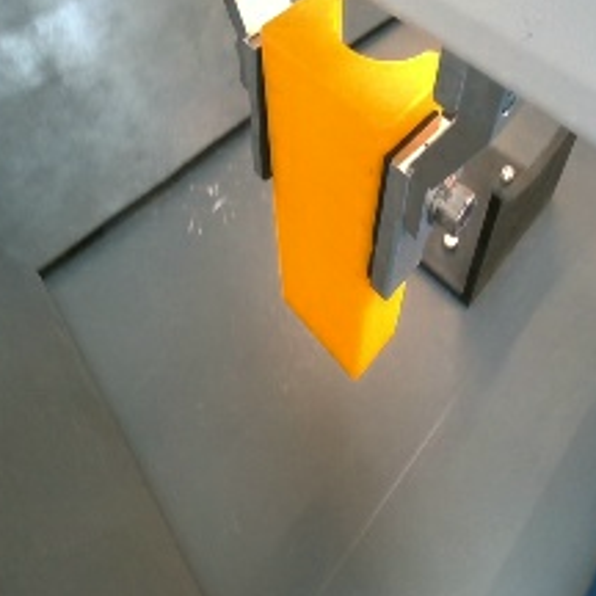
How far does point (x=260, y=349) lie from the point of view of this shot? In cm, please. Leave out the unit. 28.2
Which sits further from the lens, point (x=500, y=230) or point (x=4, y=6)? point (x=4, y=6)
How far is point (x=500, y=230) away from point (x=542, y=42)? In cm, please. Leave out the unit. 21.8
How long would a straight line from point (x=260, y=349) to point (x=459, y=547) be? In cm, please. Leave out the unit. 14.3
